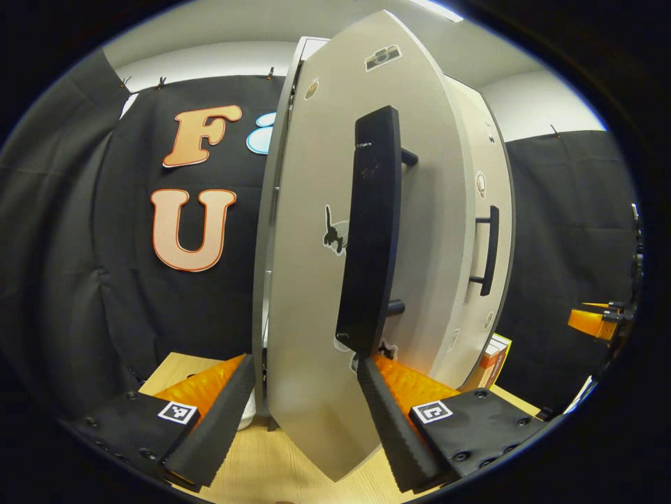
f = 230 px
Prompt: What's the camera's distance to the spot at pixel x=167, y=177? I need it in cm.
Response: Its depth is about 57.0 centimeters.

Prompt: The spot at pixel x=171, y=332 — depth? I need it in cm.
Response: Somewhere near 63.8 centimeters.

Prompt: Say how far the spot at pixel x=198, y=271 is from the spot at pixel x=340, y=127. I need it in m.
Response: My estimate is 0.683 meters.

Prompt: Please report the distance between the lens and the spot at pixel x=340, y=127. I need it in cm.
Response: Close to 20.1 centimeters.

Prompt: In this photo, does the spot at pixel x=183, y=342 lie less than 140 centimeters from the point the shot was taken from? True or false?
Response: true

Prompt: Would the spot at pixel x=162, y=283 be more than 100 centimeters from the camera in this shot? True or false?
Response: false

